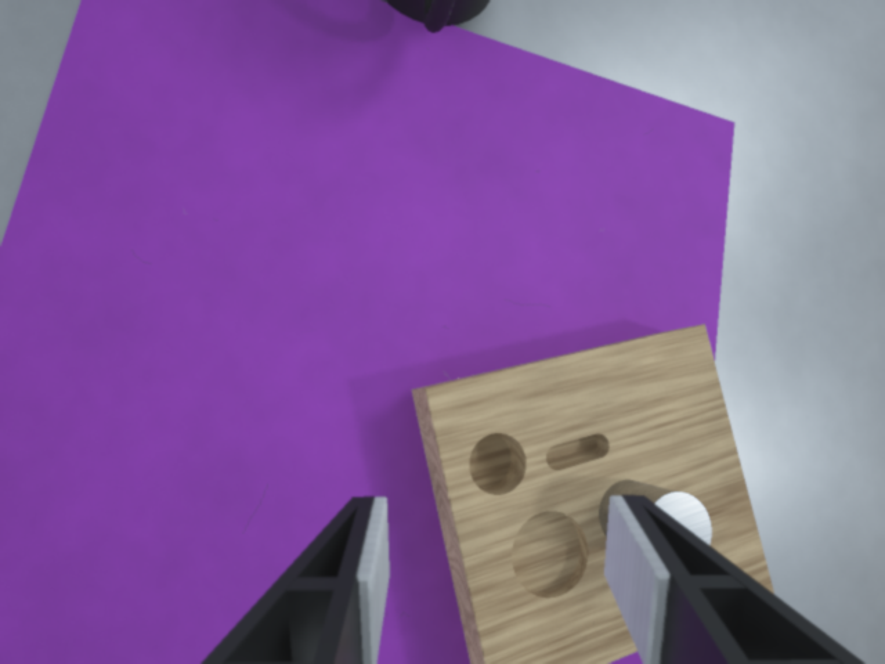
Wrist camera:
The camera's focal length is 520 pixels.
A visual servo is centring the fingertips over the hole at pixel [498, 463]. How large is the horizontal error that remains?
approx. 1.9 in

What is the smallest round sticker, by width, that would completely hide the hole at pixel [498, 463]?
approx. 1.1 in

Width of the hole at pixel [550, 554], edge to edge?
approx. 1.5 in

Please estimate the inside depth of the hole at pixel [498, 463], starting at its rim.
approx. 0.8 in

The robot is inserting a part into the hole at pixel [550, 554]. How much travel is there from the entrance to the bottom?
approx. 0.3 in

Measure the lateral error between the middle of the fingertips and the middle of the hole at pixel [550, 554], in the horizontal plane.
approx. 3.4 in

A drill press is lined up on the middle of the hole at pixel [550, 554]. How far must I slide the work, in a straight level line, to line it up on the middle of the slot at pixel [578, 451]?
approx. 1.9 in

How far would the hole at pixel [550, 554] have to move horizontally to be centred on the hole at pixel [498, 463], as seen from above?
approx. 1.9 in

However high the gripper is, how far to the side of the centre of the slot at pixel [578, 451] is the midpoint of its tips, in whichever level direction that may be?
approx. 3.5 in

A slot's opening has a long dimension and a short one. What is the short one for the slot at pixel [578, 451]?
approx. 0.5 in

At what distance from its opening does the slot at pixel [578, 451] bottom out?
approx. 0.5 in

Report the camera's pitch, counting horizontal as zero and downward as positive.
approx. 74 deg

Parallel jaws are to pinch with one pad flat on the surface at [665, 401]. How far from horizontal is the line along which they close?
approx. 90 deg

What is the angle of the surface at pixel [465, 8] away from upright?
approx. 0 deg

